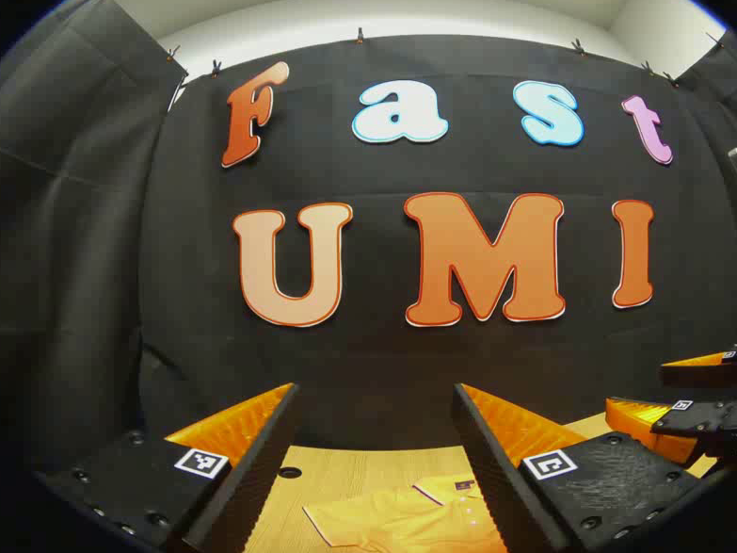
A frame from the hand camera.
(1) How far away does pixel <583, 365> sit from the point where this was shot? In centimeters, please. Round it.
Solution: 69
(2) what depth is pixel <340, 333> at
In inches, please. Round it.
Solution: 28
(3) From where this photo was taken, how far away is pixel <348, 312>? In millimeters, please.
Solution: 712
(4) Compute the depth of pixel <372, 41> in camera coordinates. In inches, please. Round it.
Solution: 27
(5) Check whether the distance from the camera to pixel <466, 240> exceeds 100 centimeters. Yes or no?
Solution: No.
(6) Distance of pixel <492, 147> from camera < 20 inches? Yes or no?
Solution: No.
